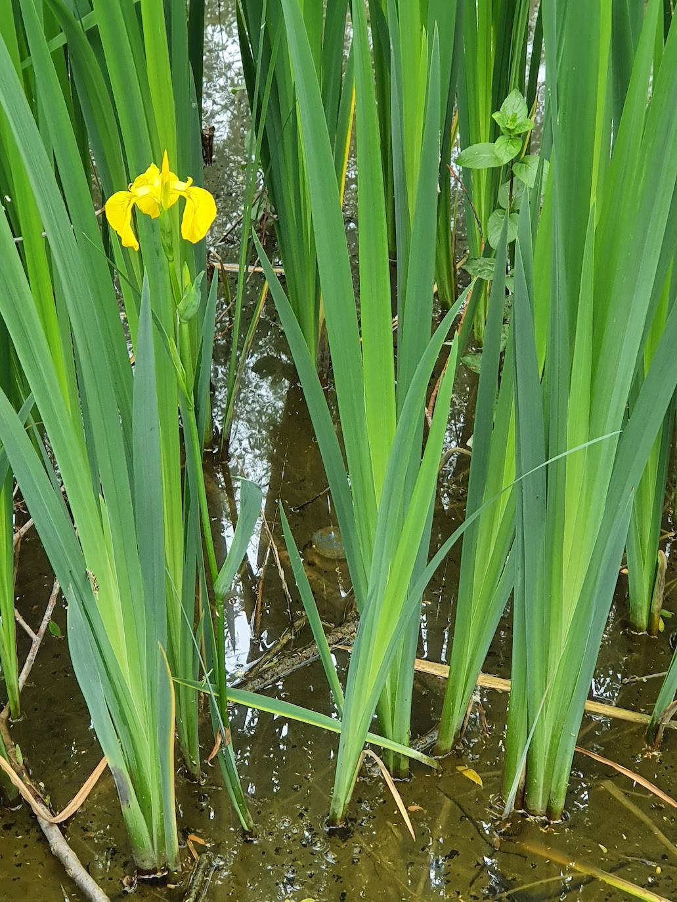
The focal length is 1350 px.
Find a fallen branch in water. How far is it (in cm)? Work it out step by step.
Pixel: (296, 660)
Edges: (234, 688), (356, 625)
Size in the image = sqrt((356 - 234)^2 + (688 - 625)^2) = 137 px
Actual size ≈ 13.3 cm
Depth = focal length * actual size / size in the image = 1350 * 13.3 / 137 = 131.1 cm
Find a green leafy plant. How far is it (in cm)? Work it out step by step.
Pixel: (505, 157)
Edges: (481, 258), (515, 88)
Size in the image = sqrt((515 - 481)^2 + (258 - 88)^2) = 173 px
Actual size ≈ 16.7 cm
Depth = focal length * actual size / size in the image = 1350 * 16.7 / 173 = 130.3 cm
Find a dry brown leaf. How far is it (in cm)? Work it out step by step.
Pixel: (393, 790)
Edges: (370, 749), (415, 838)
Size in the image = sqrt((415 - 370)^2 + (838 - 749)^2) = 100 px
Actual size ≈ 8.5 cm
Depth = focal length * actual size / size in the image = 1350 * 8.5 / 100 = 114.8 cm
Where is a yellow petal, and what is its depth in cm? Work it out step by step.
Pixel: (122, 216)
Edges: (117, 191), (134, 250)
Size in the image = sqrt((134 - 117)^2 + (250 - 191)^2) = 61 px
Actual size ≈ 4.3 cm
Depth = focal length * actual size / size in the image = 1350 * 4.3 / 61 = 95.2 cm
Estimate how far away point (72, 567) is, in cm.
100.4
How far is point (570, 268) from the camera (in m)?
1.015
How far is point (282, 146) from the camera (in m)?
1.474
